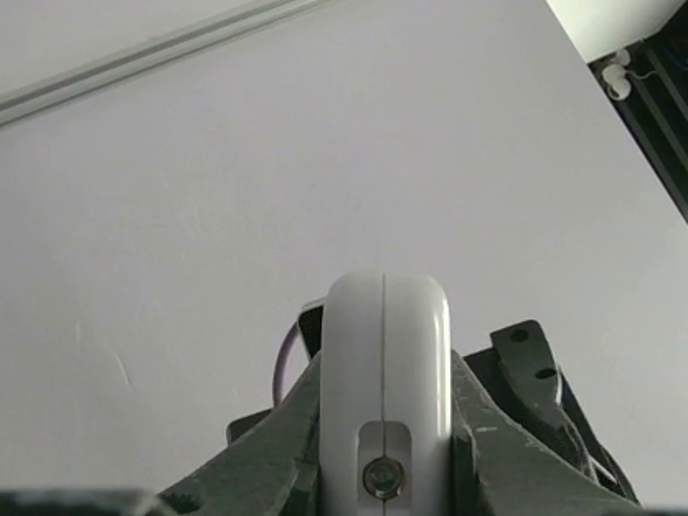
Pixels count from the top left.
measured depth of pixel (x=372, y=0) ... 40 in.
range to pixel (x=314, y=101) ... 39 in.
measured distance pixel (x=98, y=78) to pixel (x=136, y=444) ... 19 in.
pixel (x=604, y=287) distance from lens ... 37 in.
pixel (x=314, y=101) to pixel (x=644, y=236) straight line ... 19 in.
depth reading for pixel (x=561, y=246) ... 37 in.
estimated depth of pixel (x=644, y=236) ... 38 in.
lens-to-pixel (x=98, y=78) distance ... 38 in.
